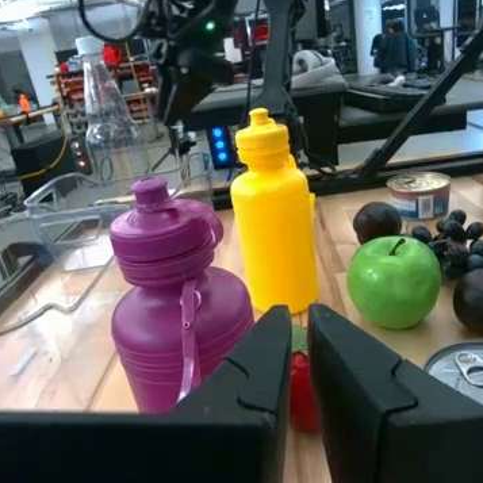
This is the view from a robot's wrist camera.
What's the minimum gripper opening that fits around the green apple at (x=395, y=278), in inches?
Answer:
Approximately 3.0 inches
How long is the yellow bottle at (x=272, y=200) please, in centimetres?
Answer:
Approximately 19.3 centimetres
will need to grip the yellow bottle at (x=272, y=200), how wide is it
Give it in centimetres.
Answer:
Approximately 7.2 centimetres
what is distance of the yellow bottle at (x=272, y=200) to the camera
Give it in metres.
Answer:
Approximately 0.385 metres
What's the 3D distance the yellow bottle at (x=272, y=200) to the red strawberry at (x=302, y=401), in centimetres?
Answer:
Approximately 17.4 centimetres
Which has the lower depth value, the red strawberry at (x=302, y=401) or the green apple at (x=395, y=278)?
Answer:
The red strawberry
